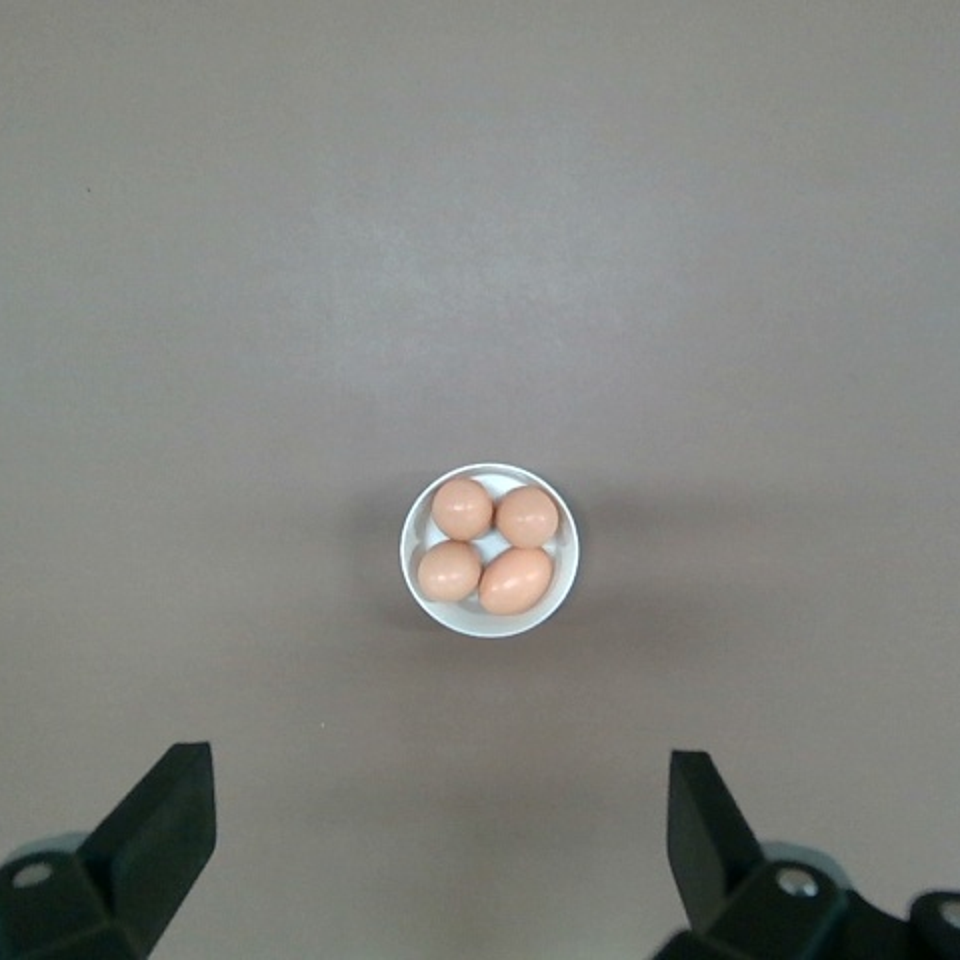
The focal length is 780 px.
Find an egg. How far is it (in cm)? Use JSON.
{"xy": [515, 581], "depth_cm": 51.3}
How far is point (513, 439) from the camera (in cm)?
55.4
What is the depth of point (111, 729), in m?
0.58
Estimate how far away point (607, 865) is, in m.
0.60
